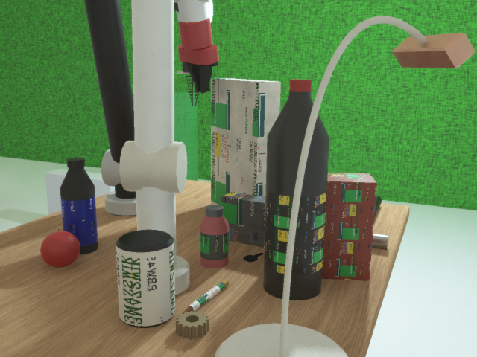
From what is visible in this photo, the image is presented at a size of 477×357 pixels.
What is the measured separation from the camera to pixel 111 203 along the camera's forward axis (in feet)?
3.511

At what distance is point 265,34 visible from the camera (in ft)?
12.565

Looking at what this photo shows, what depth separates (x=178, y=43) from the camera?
413.9 centimetres

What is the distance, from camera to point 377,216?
1.092 m

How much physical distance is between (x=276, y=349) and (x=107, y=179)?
64.9cm

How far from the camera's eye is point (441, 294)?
2206 millimetres

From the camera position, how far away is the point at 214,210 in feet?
2.597

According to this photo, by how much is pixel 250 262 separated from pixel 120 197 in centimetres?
39.4

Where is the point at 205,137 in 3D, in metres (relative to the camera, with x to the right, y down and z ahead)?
(-0.288, -0.353, 4.228)

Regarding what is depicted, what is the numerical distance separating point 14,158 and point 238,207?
4.846 meters

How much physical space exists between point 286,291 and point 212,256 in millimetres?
302

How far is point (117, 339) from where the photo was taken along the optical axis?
597mm

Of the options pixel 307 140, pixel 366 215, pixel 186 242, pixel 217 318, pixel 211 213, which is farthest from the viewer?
pixel 186 242

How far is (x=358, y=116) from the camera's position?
3683 mm

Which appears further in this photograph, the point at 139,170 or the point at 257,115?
the point at 257,115

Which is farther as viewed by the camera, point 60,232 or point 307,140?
point 60,232

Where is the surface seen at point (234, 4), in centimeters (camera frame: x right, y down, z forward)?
(-3.3, -138.7, 387.8)
